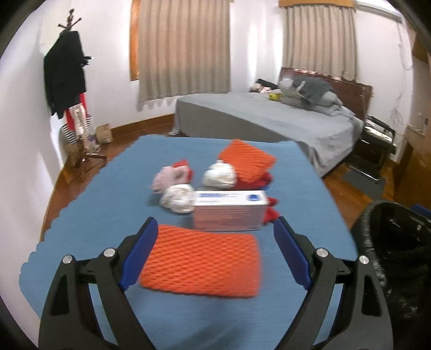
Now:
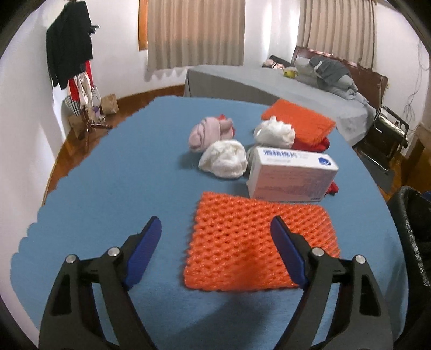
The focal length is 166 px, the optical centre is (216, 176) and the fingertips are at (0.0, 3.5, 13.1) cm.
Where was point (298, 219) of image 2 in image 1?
[225, 245]
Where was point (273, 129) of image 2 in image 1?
[211, 175]
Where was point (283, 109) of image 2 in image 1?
[233, 150]
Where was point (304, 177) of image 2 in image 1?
[235, 212]
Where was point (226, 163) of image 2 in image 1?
[177, 202]
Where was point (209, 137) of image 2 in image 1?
[167, 182]
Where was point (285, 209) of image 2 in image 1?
[217, 238]
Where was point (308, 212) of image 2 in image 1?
[237, 240]
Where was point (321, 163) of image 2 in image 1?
[250, 200]
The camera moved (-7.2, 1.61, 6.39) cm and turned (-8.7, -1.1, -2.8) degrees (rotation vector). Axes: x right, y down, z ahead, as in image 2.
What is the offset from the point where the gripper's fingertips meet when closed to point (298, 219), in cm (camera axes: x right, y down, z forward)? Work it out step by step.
Match in image 1: (225, 245)
Lens distortion: too large to triangulate
Depth by eye ≈ 15.4 cm
Right of the camera ≈ 8.5 cm
Down from the camera ≈ 4.5 cm
From the fingertips = (right, down, depth) - fingertips = (8.5, 4.5, 15.4) - (0.0, 3.5, 13.1) = (8.5, 1.0, 2.3) cm
Between the fingers? no
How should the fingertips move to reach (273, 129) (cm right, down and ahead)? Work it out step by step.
Match in image 1: (211, 175)
Lens distortion: small
Corrected for the turn = (211, 175) rotated by (8.7, 1.1, 2.8) degrees = (215, 149)
Disparity in x = 215 - 273 = -58 px
Pixels from centre = 215 - 216 = -1 px
Depth = (focal length × move right - pixels from centre × move ahead) / disparity = (166 × (-7.2) - (-1) × 6.39) / (-58) = (-1195.2 - (-6.39)) / (-58) = -1188.81 / (-58) = 20.5 cm
Right of the camera ≈ 7.4 cm
Down from the camera ≈ -6.2 cm
From the fingertips = (right, down, depth) - fingertips = (7.4, -6.2, 20.5) - (0.0, 3.5, 13.1) = (7.4, -9.7, 7.4) cm
Between the fingers? no
